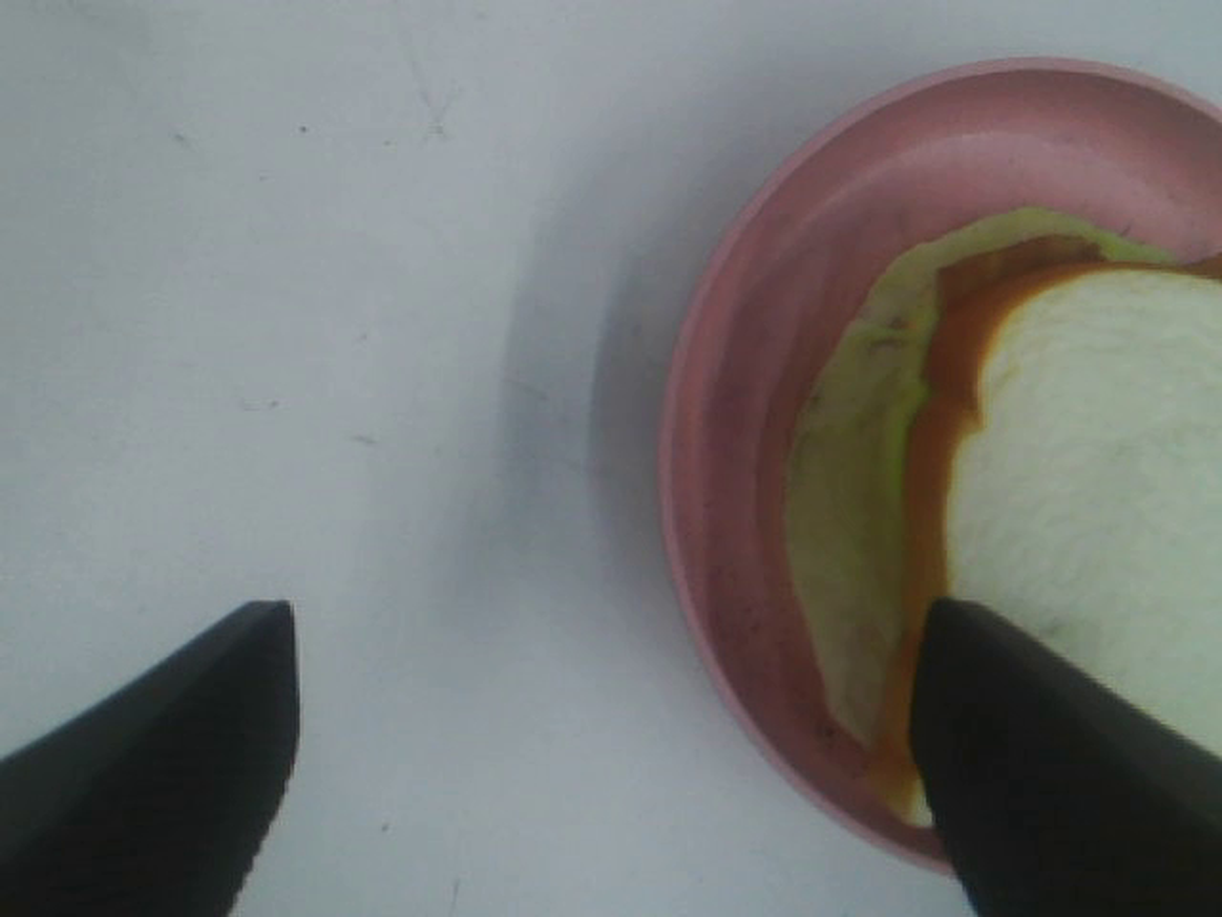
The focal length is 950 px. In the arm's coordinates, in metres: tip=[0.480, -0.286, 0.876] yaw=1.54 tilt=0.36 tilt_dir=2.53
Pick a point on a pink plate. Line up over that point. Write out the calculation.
Pink plate: pixel (1104, 144)
Spot straight below the gripper: (500, 508)
Offset right in the picture ≈ 0.161 m
Offset up in the picture ≈ 0.097 m
Picture right, in the arm's axes = (cos(yaw), sin(yaw)) = (cos(1.54), sin(1.54)) = (0.031, 1.000)
Picture up, in the arm's axes = (-sin(yaw), cos(yaw)) = (-1.000, 0.031)
Move = offset right · picture right + offset up · picture up = 0.161 · (0.031, 1.000) + 0.097 · (-1.000, 0.031) = (-0.092, 0.164) m
New position = tip + move = (0.480, -0.286) + (-0.092, 0.164) = (0.388, -0.122) m
Length of the move = √((-0.092)² + 0.164²) = 0.188 m
Lined up before the move (within 0.02 m)? 0.188 ≥ 0.02, so no
